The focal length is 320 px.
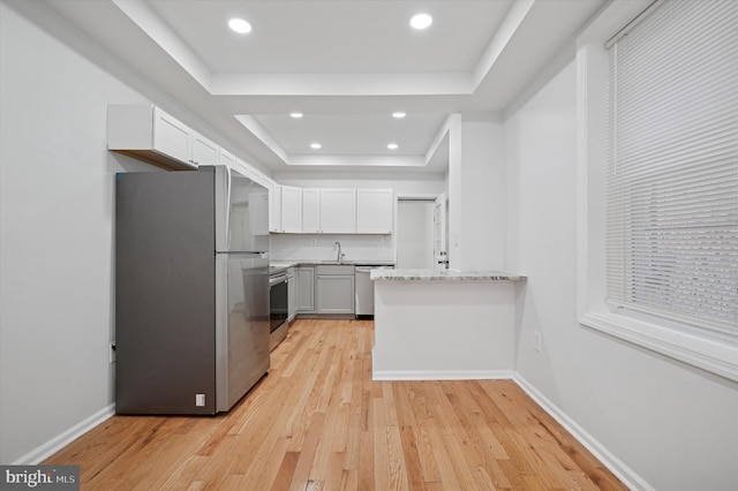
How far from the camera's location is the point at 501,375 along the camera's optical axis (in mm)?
2836

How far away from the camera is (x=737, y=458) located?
1.13m

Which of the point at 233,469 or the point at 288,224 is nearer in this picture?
the point at 233,469

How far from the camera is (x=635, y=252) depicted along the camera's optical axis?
1.69m

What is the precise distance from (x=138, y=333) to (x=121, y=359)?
205 mm

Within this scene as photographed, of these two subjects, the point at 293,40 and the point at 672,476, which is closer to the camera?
the point at 672,476

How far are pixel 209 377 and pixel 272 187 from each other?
11.3ft

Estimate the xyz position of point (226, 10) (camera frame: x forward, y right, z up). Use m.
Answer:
(2.10, -0.92, 1.52)

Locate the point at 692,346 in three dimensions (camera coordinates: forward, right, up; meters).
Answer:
(1.28, 1.27, -0.40)

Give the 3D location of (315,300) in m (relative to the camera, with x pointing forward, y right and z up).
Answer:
(5.27, -0.87, -0.89)

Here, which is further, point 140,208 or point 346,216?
point 346,216

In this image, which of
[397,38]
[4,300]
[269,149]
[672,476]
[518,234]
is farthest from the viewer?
[269,149]

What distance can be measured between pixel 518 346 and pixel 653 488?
1.35 meters

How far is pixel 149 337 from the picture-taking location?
221cm

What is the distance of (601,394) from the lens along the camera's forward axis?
1.78 metres

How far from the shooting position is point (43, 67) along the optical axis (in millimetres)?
1794

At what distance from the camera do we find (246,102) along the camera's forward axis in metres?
2.98

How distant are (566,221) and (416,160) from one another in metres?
3.62

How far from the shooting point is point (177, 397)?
2.21 m

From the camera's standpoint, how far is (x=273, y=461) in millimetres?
1739

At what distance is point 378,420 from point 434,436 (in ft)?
1.23

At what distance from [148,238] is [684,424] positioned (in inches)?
120

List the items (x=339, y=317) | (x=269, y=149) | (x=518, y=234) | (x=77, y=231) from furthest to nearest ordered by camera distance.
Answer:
(x=339, y=317), (x=269, y=149), (x=518, y=234), (x=77, y=231)
